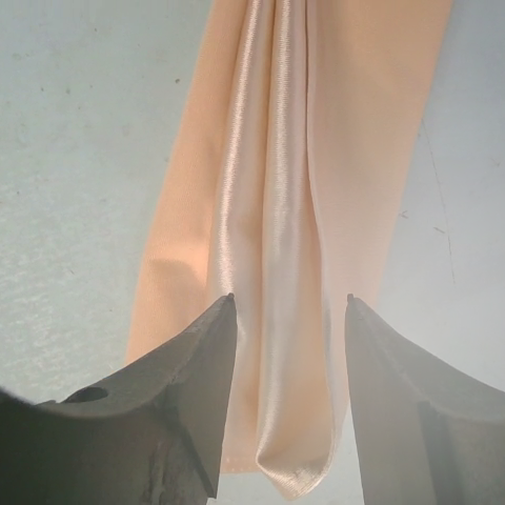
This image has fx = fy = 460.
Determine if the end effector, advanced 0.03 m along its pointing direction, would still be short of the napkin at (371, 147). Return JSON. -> {"estimate": true}
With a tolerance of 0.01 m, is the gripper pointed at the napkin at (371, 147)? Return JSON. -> {"estimate": false}
